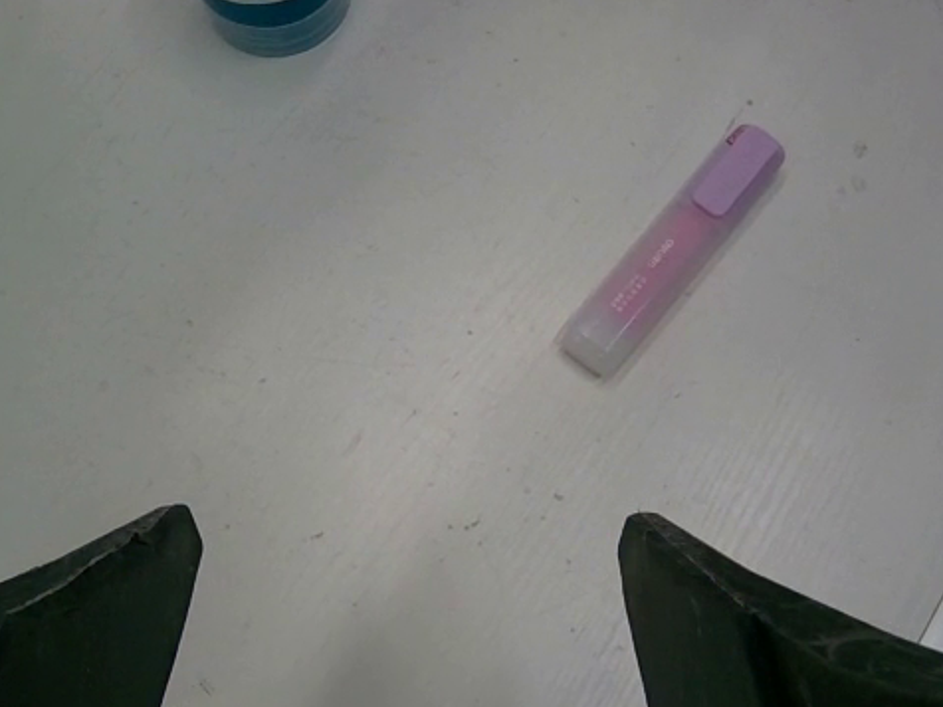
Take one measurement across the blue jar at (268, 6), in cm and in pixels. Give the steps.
True size ≈ 5.7 cm
Edges: (209, 6), (347, 6)
Size in the image = 347 - 209 = 138 px
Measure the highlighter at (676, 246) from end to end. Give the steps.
True size ≈ 11.6 cm
Edges: (578, 363), (770, 136)
Size in the image = √((770 - 578)² + (363 - 136)²) = 297 px
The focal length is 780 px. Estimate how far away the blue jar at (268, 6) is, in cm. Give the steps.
Distance from the camera = focal length · true size / size in the image = 780 · 5.7 / 138 = 32.2 cm
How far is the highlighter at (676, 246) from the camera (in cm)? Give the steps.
Distance from the camera = focal length · true size / size in the image = 780 · 11.6 / 297 = 30.5 cm
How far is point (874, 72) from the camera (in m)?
0.320
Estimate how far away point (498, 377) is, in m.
0.298
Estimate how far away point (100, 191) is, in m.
0.320
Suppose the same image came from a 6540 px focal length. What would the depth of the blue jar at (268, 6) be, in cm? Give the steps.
Distance from the camera = focal length · true size / size in the image = 6540 · 5.7 / 138 = 270.1 cm
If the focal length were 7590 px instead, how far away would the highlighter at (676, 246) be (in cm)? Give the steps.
Distance from the camera = focal length · true size / size in the image = 7590 · 11.6 / 297 = 296.4 cm
